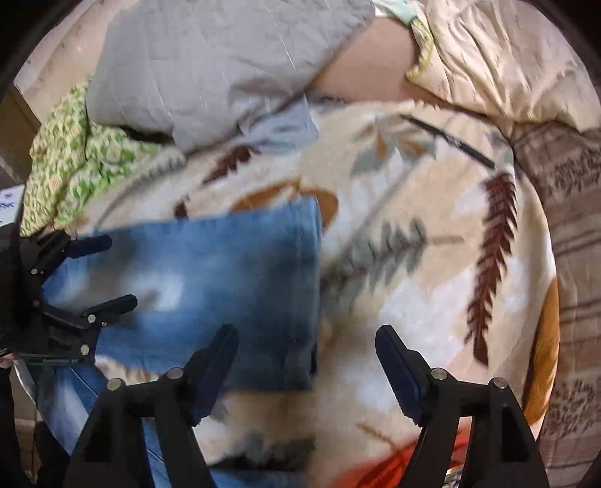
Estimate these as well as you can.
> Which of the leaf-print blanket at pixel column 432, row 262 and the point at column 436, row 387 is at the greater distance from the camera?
the leaf-print blanket at pixel column 432, row 262
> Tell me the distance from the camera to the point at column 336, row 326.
17.6 centimetres
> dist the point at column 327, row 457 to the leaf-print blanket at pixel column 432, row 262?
18.6 centimetres
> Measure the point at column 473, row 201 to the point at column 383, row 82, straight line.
24.7 centimetres
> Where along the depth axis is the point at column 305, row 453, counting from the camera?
13.7 centimetres
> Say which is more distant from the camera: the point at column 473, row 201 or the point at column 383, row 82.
the point at column 383, row 82
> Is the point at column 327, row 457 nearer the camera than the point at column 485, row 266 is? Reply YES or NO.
YES
